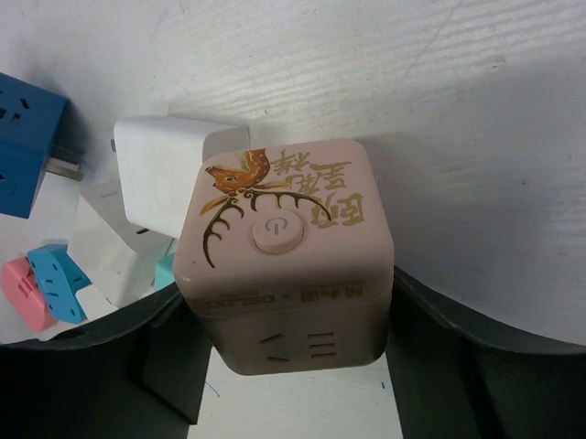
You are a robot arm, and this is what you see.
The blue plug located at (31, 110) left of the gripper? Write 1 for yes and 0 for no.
1
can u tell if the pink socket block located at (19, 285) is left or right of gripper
left
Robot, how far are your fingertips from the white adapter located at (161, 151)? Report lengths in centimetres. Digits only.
7.5
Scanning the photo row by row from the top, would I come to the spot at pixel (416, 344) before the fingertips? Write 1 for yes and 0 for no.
0
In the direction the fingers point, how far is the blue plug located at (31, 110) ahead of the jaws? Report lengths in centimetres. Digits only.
9.5
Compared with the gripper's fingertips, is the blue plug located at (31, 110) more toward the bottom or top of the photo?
top
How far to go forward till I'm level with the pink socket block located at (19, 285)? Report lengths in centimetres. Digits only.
8.2
